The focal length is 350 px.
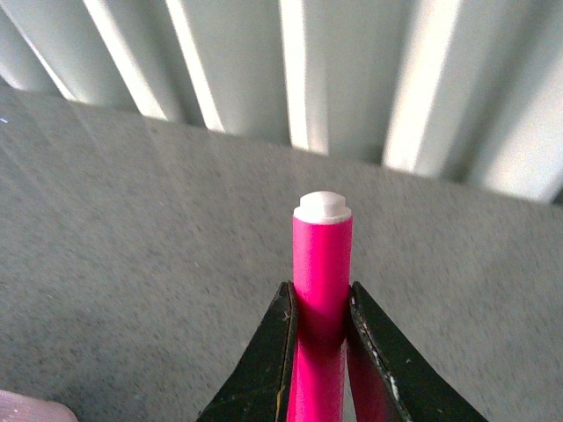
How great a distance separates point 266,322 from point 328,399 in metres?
0.038

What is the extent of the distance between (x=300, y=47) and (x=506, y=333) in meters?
0.317

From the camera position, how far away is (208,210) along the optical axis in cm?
41.3

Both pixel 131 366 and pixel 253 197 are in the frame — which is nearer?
pixel 131 366

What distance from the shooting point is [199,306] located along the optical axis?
1.100ft

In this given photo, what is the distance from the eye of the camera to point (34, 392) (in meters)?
0.301

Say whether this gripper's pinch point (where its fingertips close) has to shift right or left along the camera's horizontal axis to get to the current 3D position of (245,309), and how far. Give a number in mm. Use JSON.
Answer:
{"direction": "left", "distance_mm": 41}

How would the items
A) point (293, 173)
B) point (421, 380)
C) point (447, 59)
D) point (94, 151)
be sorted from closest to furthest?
1. point (421, 380)
2. point (447, 59)
3. point (293, 173)
4. point (94, 151)

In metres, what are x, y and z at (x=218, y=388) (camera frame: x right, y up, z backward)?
(-0.052, -0.143, -0.287)

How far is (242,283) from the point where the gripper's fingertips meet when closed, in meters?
0.254

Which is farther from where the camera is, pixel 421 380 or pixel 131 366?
pixel 131 366

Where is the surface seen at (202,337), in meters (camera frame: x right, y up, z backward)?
(-0.072, -0.111, -0.316)

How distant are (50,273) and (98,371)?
136 millimetres

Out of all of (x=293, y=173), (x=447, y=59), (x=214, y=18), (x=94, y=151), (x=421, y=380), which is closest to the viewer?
(x=421, y=380)

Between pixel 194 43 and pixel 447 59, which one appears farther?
pixel 194 43

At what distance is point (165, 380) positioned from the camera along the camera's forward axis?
296 mm

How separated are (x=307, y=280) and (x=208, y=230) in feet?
1.038

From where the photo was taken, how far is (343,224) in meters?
0.086

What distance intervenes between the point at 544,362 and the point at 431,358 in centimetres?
8.5

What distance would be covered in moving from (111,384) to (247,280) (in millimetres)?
148

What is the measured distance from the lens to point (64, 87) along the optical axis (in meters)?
0.571

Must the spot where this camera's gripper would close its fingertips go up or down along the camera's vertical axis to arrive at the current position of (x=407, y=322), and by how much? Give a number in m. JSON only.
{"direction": "down", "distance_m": 0.072}

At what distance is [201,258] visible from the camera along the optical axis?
0.371m

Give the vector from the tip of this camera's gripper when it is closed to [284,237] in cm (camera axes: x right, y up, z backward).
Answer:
(-0.5, -0.2, -27.6)

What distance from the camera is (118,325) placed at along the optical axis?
0.333m

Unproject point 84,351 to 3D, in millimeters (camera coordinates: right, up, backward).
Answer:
(-182, -126, -320)

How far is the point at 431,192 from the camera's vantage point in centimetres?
39.6
